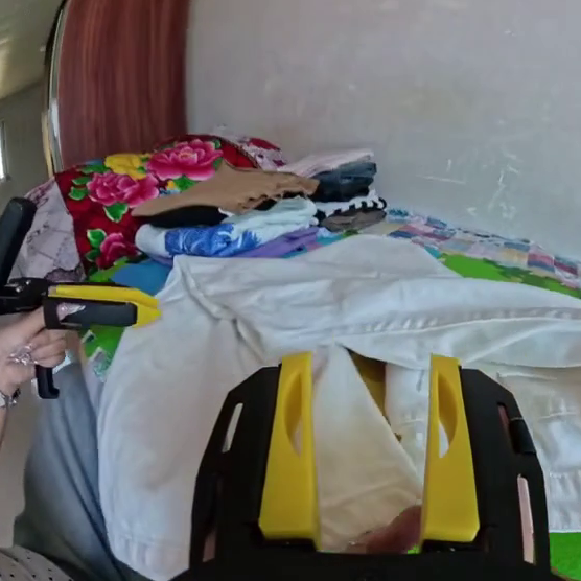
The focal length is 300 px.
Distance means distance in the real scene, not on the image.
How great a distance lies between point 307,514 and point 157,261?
883 millimetres

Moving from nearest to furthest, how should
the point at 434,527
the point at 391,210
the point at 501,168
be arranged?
1. the point at 434,527
2. the point at 501,168
3. the point at 391,210

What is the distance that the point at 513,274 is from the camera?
66.0cm

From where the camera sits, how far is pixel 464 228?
1070 mm

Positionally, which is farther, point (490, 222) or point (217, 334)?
point (490, 222)

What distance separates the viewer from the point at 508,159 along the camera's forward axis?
0.854m

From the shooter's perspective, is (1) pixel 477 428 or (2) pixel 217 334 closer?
(1) pixel 477 428

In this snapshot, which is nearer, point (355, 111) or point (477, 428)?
point (477, 428)

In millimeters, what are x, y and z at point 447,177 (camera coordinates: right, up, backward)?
(588, 482, -1040)

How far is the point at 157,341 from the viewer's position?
432 millimetres

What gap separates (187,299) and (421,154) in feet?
3.432

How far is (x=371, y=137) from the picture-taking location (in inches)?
46.19

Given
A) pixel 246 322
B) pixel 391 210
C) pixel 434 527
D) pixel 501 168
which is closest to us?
pixel 434 527

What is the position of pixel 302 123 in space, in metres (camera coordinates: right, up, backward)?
(0.017, 0.795, -1.337)

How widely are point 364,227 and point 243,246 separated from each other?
1.699 ft

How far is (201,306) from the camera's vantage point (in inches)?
19.16

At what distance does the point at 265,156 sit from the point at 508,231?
1095mm

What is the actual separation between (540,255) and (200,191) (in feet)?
3.692

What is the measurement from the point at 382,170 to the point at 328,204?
0.442 meters

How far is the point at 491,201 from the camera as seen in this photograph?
95.9cm

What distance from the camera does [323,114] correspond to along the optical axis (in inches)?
49.33

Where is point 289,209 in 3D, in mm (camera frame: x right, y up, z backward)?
(-7, 219, -809)

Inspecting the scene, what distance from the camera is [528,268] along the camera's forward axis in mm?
705
